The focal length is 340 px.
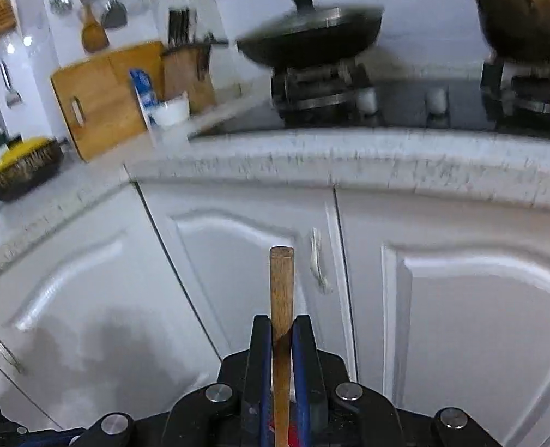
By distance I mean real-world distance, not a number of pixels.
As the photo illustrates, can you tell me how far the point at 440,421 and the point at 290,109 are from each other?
0.597 meters

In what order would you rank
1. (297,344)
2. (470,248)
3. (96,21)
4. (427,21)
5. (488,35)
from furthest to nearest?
1. (96,21)
2. (427,21)
3. (488,35)
4. (470,248)
5. (297,344)

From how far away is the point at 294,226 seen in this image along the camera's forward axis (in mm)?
491

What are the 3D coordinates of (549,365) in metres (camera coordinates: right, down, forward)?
(0.410, 0.204, 0.341)

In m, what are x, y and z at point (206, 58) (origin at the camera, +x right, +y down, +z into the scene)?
(-0.199, -0.485, 0.883)

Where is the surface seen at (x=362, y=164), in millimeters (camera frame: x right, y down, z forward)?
(94, -64, 349)

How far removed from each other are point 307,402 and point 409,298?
1.350 feet

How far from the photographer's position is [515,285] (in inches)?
12.99

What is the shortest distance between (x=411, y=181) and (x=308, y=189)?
0.148 m

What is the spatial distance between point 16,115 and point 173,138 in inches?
26.59

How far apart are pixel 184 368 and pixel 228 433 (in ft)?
2.908

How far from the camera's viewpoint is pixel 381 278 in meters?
0.453

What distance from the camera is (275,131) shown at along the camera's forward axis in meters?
0.499

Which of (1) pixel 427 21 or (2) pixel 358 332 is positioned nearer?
(2) pixel 358 332

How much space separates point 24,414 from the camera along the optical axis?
464 mm

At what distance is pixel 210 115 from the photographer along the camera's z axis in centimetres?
81.9

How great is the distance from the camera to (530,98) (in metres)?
0.404

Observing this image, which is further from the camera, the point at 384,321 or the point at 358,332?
the point at 358,332

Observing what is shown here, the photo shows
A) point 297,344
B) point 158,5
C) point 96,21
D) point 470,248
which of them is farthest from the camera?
point 158,5

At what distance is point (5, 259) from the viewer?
0.437 metres

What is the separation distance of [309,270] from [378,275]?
11.4 centimetres

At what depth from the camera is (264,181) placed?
0.473 meters

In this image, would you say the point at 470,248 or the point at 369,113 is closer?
the point at 470,248
